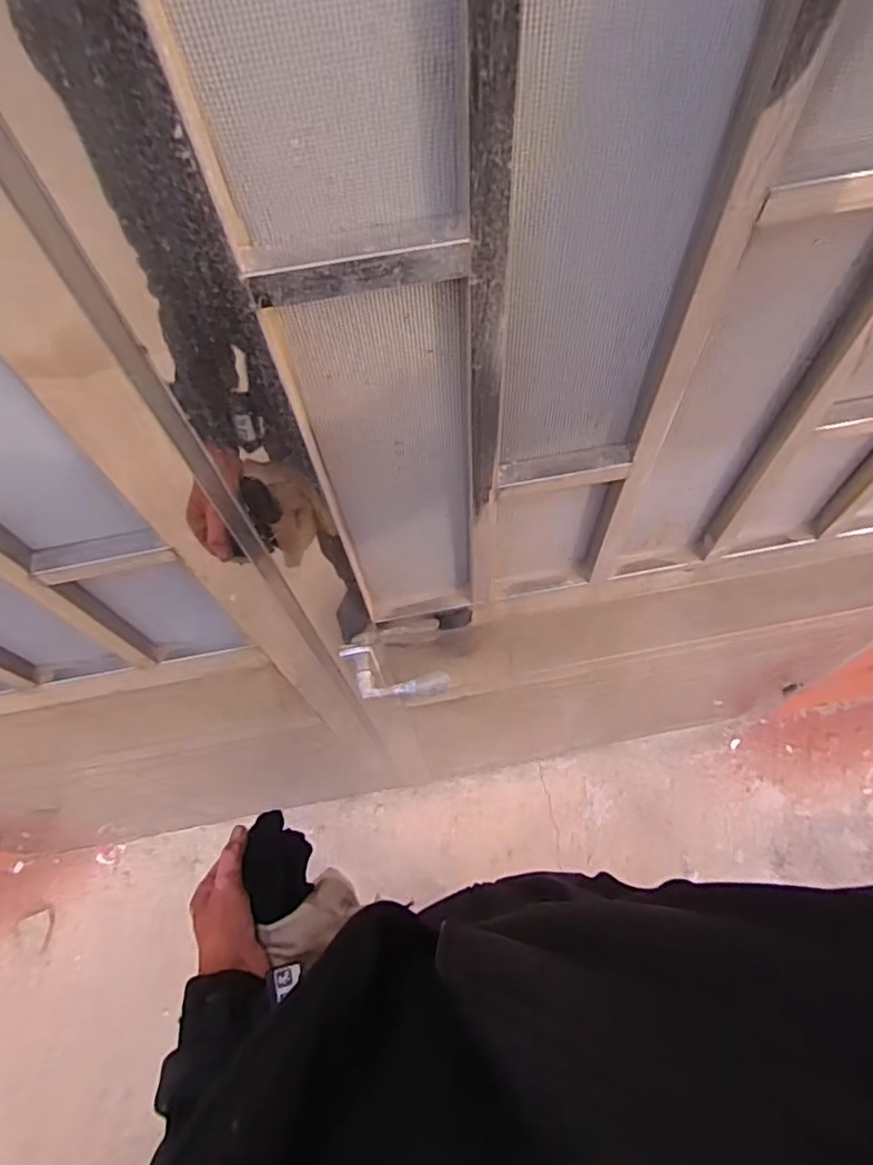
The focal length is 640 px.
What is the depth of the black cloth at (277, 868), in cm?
63.7
